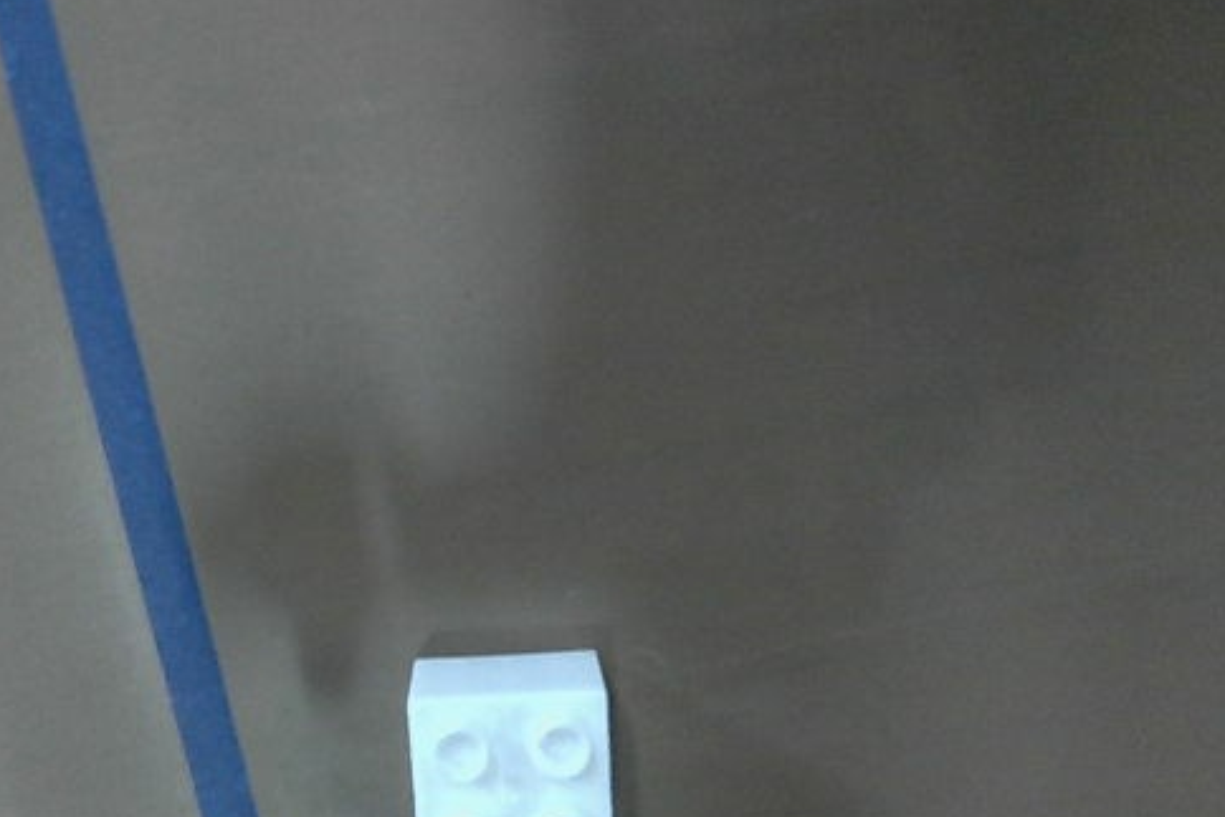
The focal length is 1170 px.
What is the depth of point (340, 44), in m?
0.183
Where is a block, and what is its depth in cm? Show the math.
Position in the image: (512, 765)
Opposite edges: (412, 771), (611, 762)
Size in the image = √((611 − 412)² + (771 − 762)²) = 199 px
True size ≈ 3.2 cm
Distance from the camera = focal length × true size ÷ size in the image = 1170 × 3.2 ÷ 199 = 18.8 cm
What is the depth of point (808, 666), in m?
0.203
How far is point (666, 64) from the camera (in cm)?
18.3
